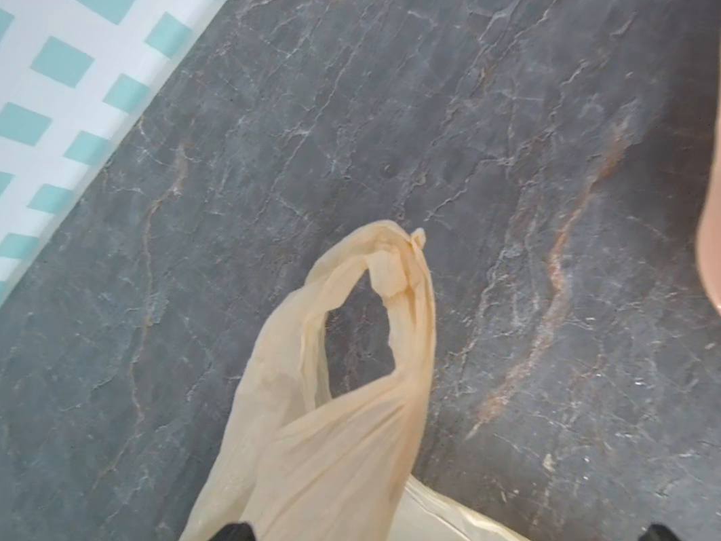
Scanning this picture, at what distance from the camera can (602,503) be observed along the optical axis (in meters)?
0.208

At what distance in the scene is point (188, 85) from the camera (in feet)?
1.240

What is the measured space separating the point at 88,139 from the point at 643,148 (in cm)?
42.5

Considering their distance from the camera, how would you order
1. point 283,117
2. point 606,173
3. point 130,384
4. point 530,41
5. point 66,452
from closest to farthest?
point 606,173 < point 530,41 < point 283,117 < point 130,384 < point 66,452

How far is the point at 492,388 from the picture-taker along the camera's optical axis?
9.53 inches

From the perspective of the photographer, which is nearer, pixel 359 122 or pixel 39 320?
pixel 359 122

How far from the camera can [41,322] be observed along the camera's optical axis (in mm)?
440

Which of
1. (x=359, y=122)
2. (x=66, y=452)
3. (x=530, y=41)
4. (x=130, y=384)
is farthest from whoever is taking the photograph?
(x=66, y=452)

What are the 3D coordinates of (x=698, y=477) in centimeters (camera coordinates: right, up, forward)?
(16.2, -9.3, 18.9)

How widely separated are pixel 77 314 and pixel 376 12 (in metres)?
0.325

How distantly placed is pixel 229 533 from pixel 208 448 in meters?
0.264

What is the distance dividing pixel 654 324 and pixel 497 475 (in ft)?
0.367

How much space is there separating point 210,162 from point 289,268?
10.4cm

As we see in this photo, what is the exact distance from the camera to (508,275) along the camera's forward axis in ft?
0.802

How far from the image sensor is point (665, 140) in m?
0.212

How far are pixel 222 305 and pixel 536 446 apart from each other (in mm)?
231

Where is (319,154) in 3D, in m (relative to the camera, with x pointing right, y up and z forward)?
(-0.024, 0.071, 0.314)

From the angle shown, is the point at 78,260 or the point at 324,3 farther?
the point at 78,260

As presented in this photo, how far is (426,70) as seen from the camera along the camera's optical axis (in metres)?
0.282

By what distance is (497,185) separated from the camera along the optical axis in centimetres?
25.3

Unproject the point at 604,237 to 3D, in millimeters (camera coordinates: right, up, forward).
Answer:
(129, 16, 221)

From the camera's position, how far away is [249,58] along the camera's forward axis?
0.352 m
